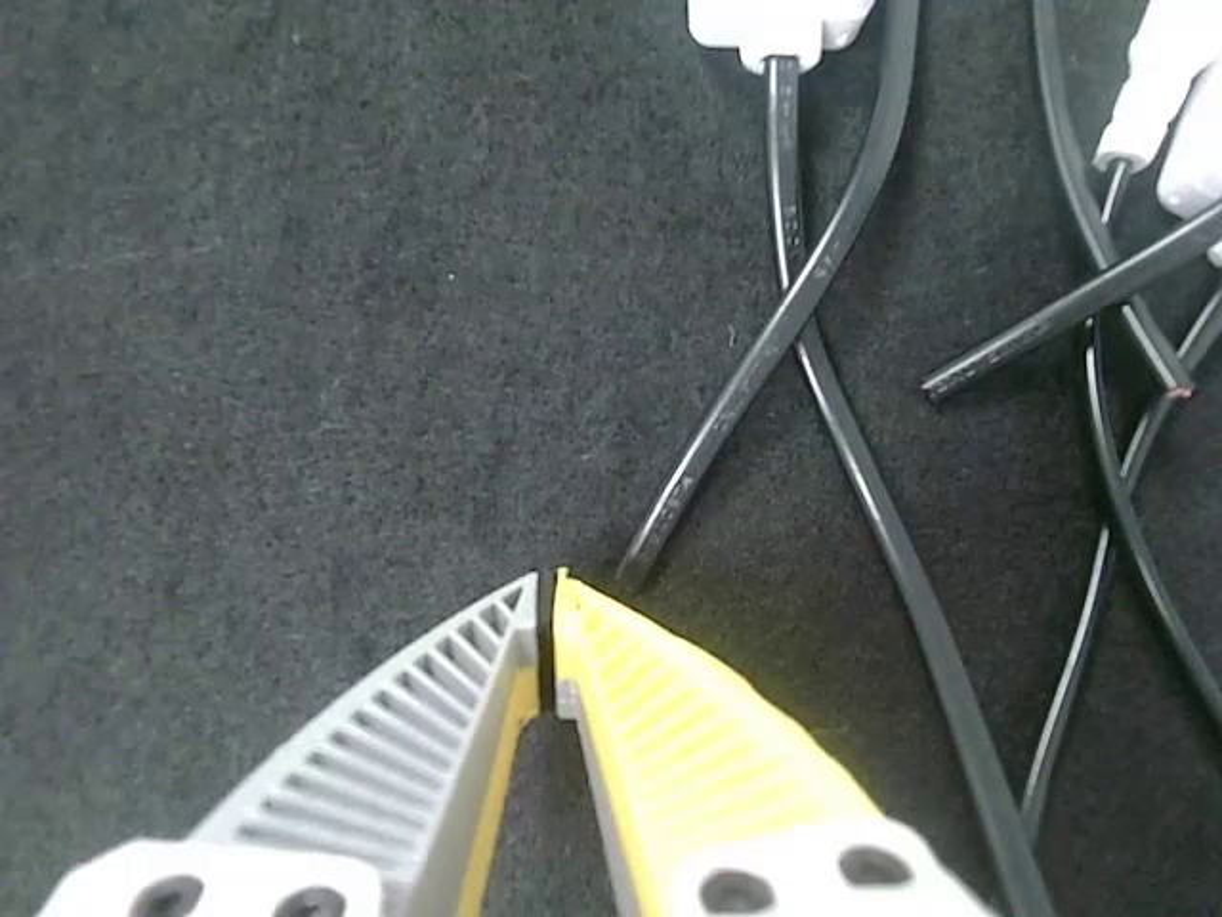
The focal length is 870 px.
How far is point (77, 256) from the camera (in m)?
0.14
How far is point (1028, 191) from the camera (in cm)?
14.0
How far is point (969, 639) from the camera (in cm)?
13.5
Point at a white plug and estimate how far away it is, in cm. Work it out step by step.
Position in the image: (804, 33)
Opposite edges: (694, 37), (856, 37)
Apparent size = 856 - 694 = 162 px
Real size ≈ 2.5 cm
Distance from the camera = focal length * real size / apparent size = 870 * 2.5 / 162 = 13.4 cm
